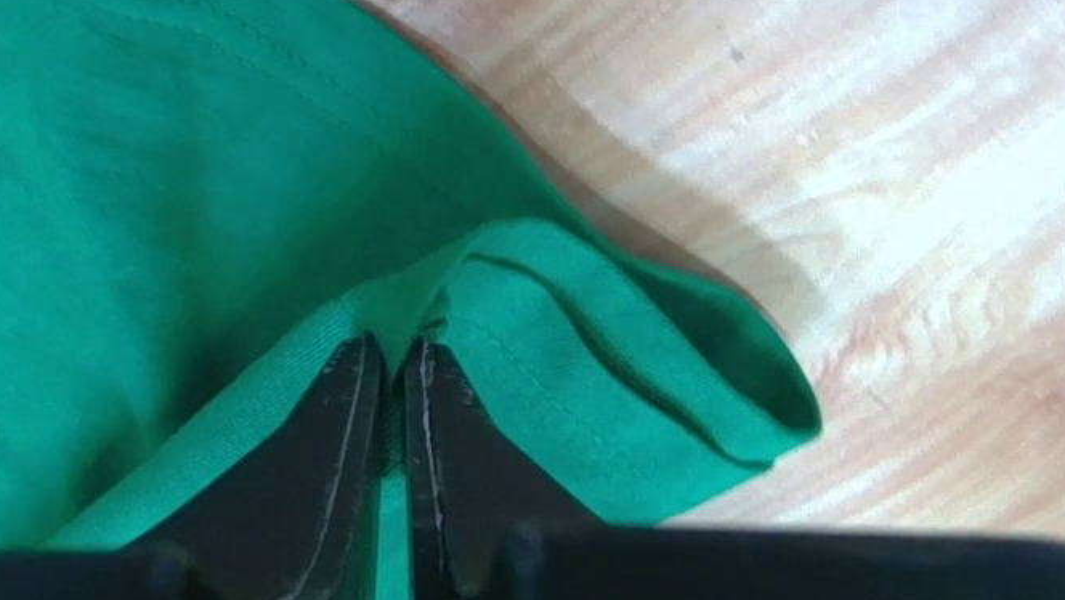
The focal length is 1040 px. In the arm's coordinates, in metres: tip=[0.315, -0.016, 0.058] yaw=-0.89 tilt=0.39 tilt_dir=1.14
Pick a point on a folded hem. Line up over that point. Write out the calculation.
Folded hem: pixel (509, 332)
Where the gripper would land: (432, 214)
Gap right in the image ≈ 0.016 m
Gap up in the image ≈ -0.019 m
Image right, in the arm's axes = (cos(yaw), sin(yaw)) = (cos(-0.89), sin(-0.89)) = (0.629, -0.777)
Image up, in the arm's axes = (-sin(yaw), cos(yaw)) = (0.777, 0.629)
Move = gap right × image right + gap up × image up = 0.016 × (0.629, -0.777) + (-0.019) × (0.777, 0.629) = (-0.005, -0.024) m
New position = tip + move = (0.315, -0.016) + (-0.005, -0.024) = (0.310, -0.040) m
Distance to move = √((-0.005)² + (-0.024)²) = 0.025 m
Lined up already (within 0.02 m)? 0.025 ≥ 0.02, so no
